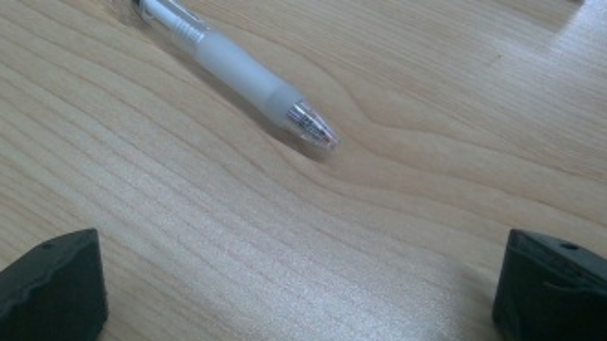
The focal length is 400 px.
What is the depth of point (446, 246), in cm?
10.6
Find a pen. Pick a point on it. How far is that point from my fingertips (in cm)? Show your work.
Where the fingertips would meet: pixel (294, 242), depth ≈ 11.2 cm
Pen: pixel (242, 68), depth ≈ 12.1 cm
Ahead = object depth − fingertip depth = 12.1 − 11.2 = 0.9 cm
Right of the fingertips ≈ -1.5 cm
Down from the fingertips ≈ -5.2 cm
Total distance = √(ahead² + right² + down²) = √(0.9² + (-1.5)² + (-5.2)²) = 5.5 cm
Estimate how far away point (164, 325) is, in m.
0.10
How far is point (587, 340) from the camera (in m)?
0.07
